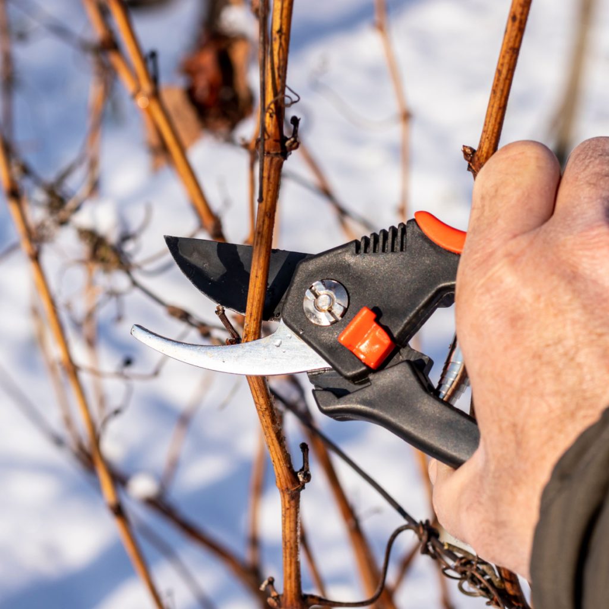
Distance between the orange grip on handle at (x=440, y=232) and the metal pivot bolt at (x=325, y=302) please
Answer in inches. Approx. 2.0in.
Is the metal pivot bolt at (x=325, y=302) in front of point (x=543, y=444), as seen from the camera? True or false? False.
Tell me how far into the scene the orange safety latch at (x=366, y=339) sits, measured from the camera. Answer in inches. Approx. 15.1in.
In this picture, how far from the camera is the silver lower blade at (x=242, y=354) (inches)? Approx. 14.7in.
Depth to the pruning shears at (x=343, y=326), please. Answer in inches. Approx. 15.3in.
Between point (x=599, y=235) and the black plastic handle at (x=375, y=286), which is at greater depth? The black plastic handle at (x=375, y=286).
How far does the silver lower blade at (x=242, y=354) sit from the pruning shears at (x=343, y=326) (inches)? Approx. 1.6in.
